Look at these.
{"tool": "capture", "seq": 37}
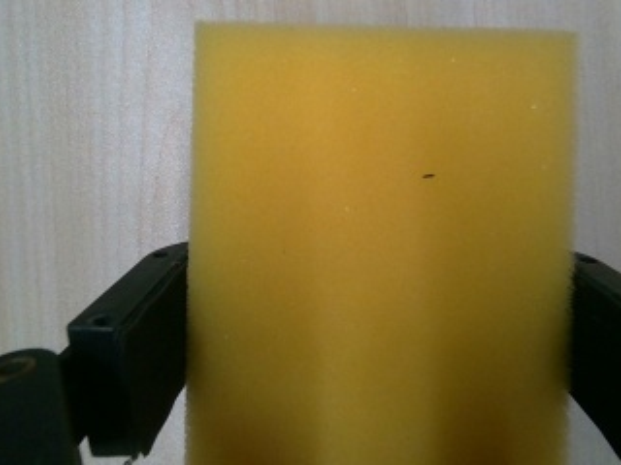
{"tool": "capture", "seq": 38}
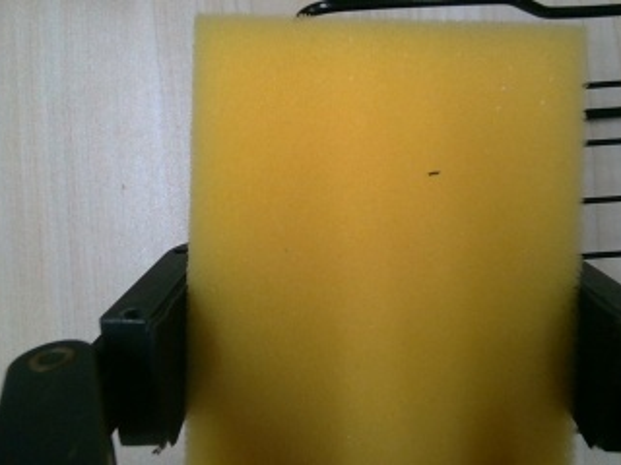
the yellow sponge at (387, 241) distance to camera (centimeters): 7.2
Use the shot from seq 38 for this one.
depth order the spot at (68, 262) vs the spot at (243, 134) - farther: spot at (68, 262)
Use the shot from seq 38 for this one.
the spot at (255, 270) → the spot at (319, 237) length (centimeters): 1.2
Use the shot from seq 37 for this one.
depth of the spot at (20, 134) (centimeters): 11.2
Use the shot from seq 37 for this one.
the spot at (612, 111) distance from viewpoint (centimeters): 10.7
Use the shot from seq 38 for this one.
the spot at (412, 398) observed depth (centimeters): 7.4
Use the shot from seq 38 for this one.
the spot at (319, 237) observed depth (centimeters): 7.2
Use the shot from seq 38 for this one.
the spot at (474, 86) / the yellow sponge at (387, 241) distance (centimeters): 3.0
